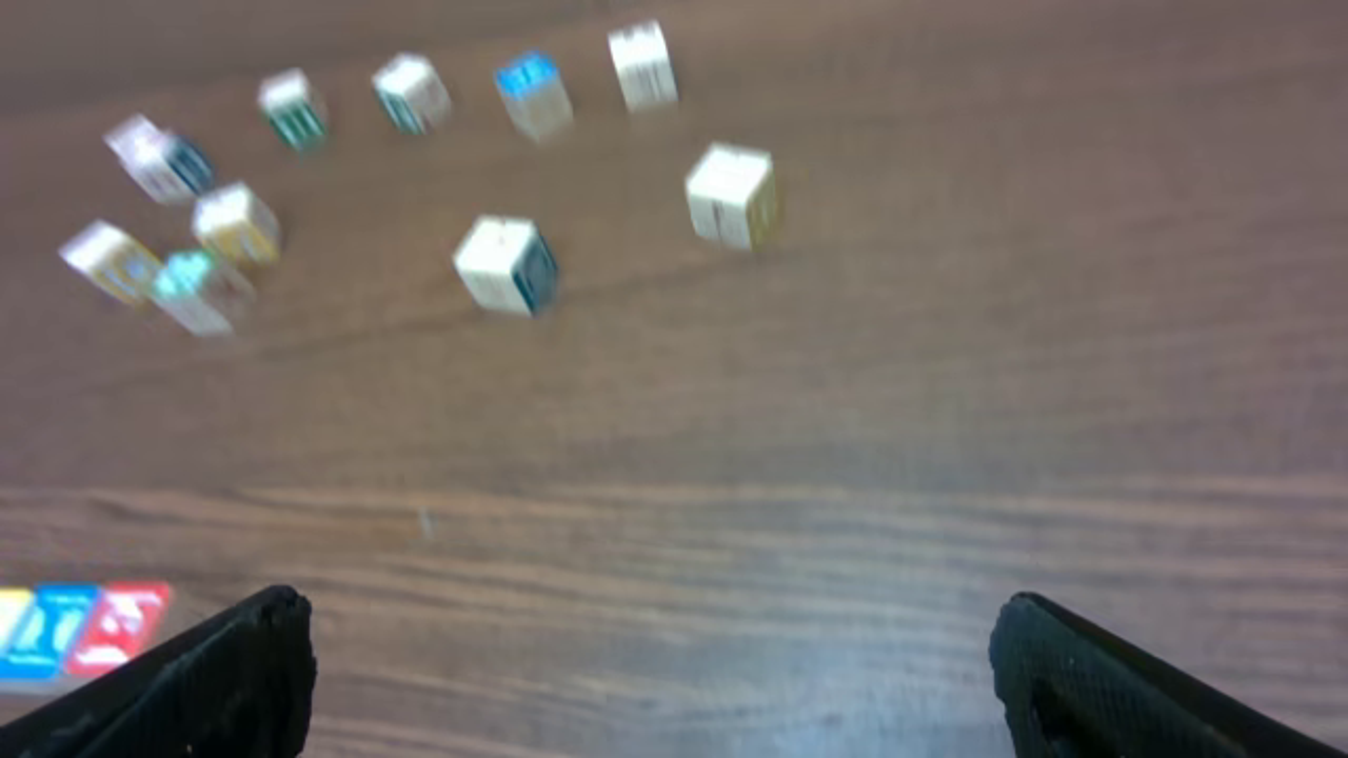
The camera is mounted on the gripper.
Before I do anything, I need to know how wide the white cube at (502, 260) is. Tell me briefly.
Just about 0.045 meters.
